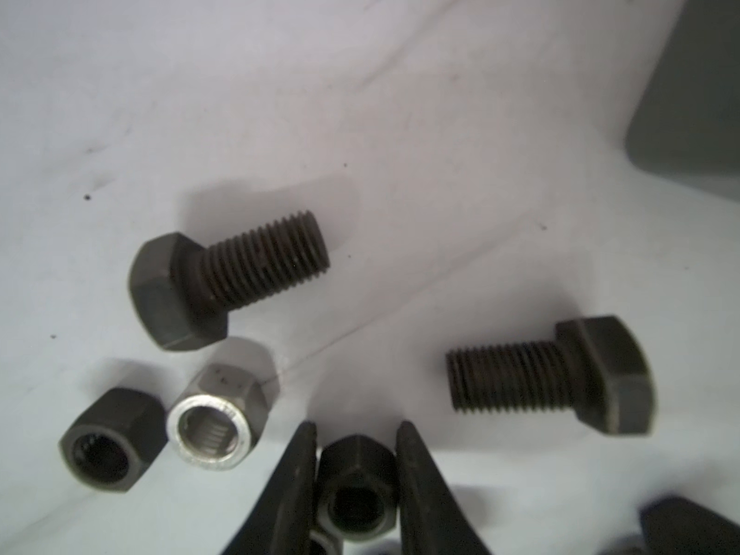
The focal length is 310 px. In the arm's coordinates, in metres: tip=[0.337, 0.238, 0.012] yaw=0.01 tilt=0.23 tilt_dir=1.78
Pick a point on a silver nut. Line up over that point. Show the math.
Silver nut: pixel (218, 417)
Spot straight below the gripper: (356, 445)
Gap right in the image ≈ -0.040 m
Gap up in the image ≈ 0.010 m
Image right, in the arm's axes = (cos(yaw), sin(yaw)) = (cos(0.01), sin(0.01)) = (1.000, 0.010)
Image up, in the arm's axes = (-sin(yaw), cos(yaw)) = (-0.010, 1.000)
Move = gap right * image right + gap up * image up = -0.040 * (1.000, 0.010) + 0.010 * (-0.010, 1.000) = (-0.040, 0.010) m
New position = tip + move = (0.337, 0.238) + (-0.040, 0.010) = (0.297, 0.248) m
Distance to move = sqrt((-0.040)^2 + 0.010^2) = 0.041 m
Already lined up (within 0.02 m)? 0.041 >= 0.02, so no
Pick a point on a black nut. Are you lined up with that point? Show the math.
Black nut: pixel (356, 495)
Spot straight below the gripper: (356, 445)
Gap right in the image ≈ 0.001 m
Gap up in the image ≈ -0.008 m
Image right, in the arm's axes = (cos(yaw), sin(yaw)) = (cos(0.01), sin(0.01)) = (1.000, 0.010)
Image up, in the arm's axes = (-sin(yaw), cos(yaw)) = (-0.010, 1.000)
Move = gap right * image right + gap up * image up = 0.001 * (1.000, 0.010) + (-0.008) * (-0.010, 1.000) = (0.001, -0.008) m
New position = tip + move = (0.337, 0.238) + (0.001, -0.008) = (0.338, 0.230) m
Distance to move = sqrt(0.001^2 + (-0.008)^2) = 0.008 m
Lined up (within 0.02 m)? 0.008 < 0.02, so yes
